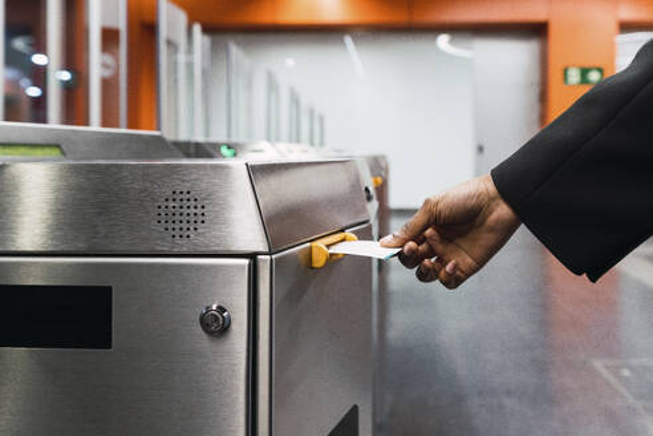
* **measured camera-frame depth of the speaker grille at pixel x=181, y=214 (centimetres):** 108.1
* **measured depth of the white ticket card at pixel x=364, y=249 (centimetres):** 118.9
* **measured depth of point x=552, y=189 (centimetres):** 124.5
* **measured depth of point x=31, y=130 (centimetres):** 152.9
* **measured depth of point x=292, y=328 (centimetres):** 113.3
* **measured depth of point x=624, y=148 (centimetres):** 122.7
